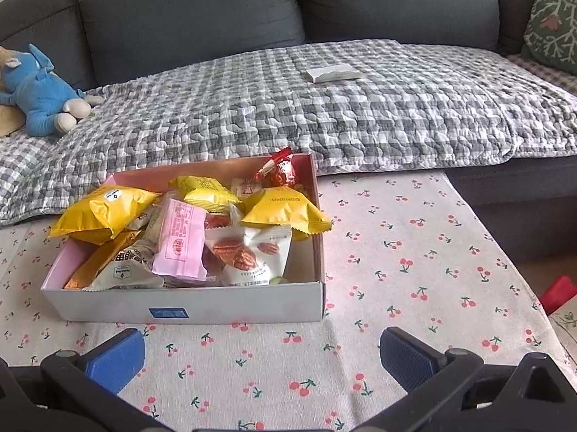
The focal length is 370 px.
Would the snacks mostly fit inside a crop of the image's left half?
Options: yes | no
yes

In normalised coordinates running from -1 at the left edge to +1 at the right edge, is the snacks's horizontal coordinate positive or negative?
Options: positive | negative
negative

